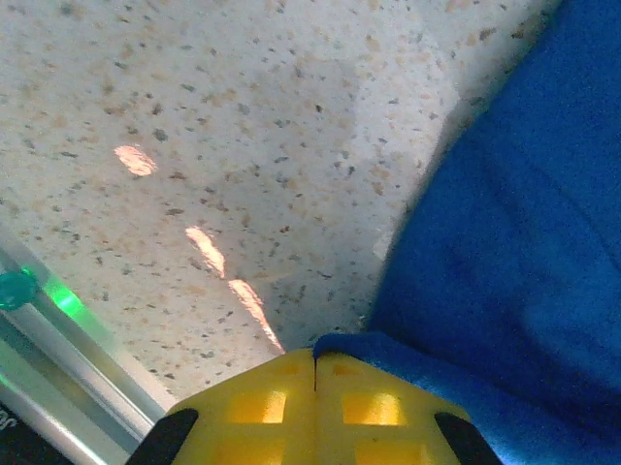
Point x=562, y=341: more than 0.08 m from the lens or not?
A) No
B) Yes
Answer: B
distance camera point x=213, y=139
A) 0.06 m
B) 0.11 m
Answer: B
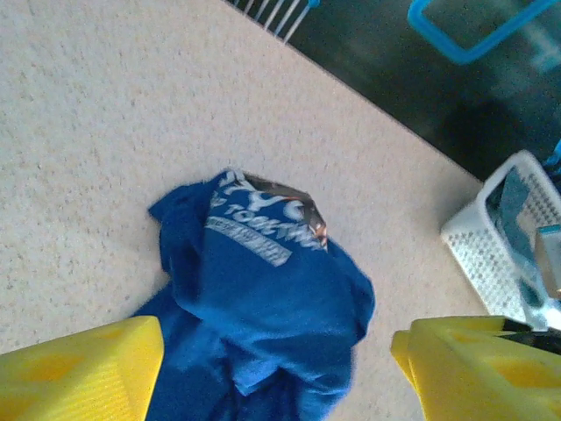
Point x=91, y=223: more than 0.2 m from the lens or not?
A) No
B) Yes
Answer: B
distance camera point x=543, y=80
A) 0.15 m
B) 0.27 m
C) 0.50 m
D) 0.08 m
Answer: C
